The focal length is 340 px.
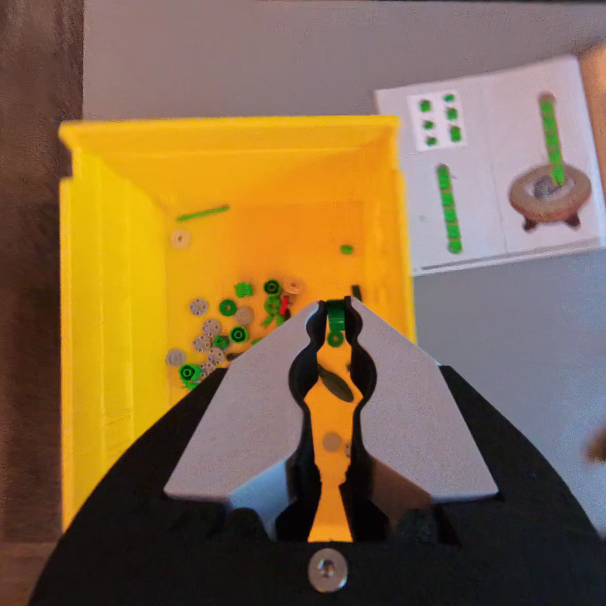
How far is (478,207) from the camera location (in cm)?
30.9

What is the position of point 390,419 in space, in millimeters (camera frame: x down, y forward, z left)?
(28, 75, -21)

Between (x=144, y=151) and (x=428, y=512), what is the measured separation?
276mm

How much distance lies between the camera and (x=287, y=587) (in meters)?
0.04

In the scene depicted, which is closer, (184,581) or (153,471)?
(184,581)

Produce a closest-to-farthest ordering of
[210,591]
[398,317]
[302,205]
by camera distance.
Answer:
[210,591]
[398,317]
[302,205]

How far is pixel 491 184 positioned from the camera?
1.016ft

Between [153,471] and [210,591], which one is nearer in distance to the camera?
[210,591]

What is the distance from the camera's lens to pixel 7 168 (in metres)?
1.17

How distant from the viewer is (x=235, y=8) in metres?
0.35

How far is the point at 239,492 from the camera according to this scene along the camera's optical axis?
2.49 inches

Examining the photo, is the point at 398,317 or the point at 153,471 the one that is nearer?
the point at 153,471

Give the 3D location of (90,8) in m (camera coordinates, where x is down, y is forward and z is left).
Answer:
(-0.270, 0.369, 0.191)

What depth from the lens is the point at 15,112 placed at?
3.904 ft

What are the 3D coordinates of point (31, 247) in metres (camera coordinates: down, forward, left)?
(-0.155, 1.140, 0.792)

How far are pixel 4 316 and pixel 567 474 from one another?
1.41m

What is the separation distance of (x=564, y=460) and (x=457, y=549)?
13.16 inches

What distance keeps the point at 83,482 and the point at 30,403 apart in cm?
110.3

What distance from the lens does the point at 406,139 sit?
0.32 metres

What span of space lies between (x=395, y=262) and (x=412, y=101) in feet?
0.64

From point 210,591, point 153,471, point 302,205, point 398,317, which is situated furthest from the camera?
point 302,205

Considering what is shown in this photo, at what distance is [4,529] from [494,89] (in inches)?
60.75

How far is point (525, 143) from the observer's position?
30.9 centimetres
